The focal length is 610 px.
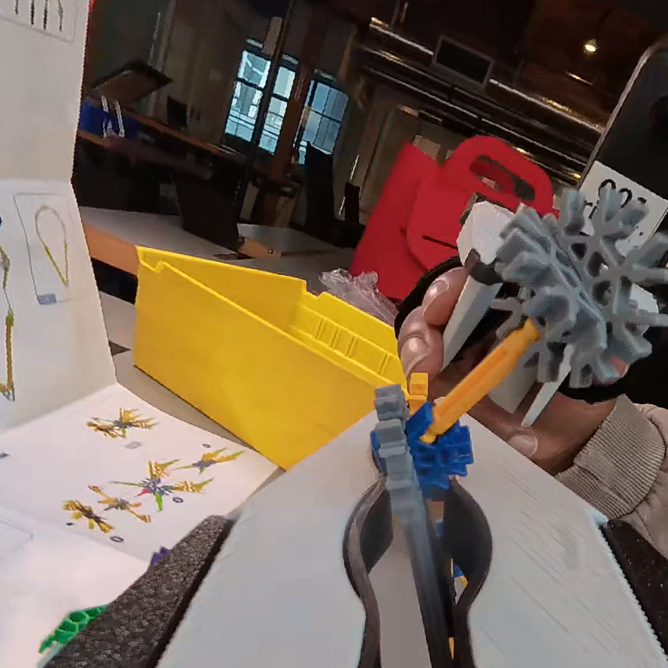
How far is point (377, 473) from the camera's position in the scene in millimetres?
105

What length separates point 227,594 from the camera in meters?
0.080

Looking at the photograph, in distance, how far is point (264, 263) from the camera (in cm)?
105.3

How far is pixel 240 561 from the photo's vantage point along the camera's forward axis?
0.282 ft

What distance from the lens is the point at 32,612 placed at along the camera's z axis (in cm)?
26.5

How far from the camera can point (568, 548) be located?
0.082 metres
